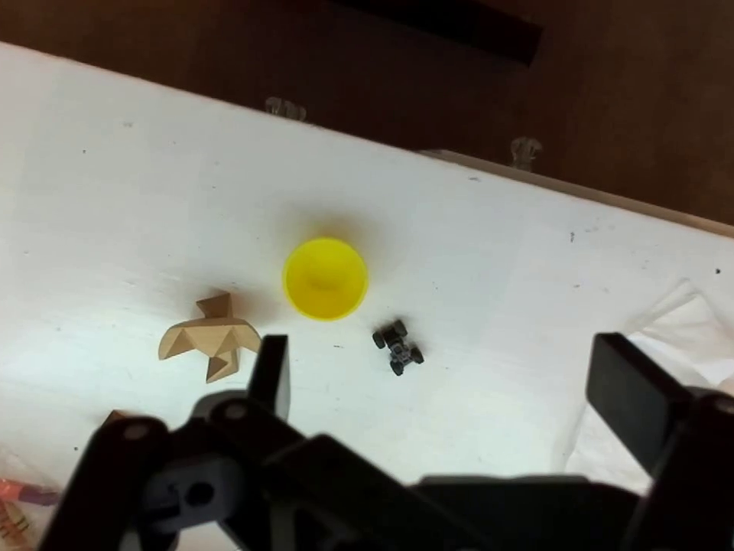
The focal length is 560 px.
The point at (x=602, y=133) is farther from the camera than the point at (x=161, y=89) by 90.2 centimetres.
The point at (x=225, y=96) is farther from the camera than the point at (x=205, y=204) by 82.8 centimetres.
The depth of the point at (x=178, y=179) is 40.3 centimetres.
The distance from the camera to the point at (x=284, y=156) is 40.2 centimetres.
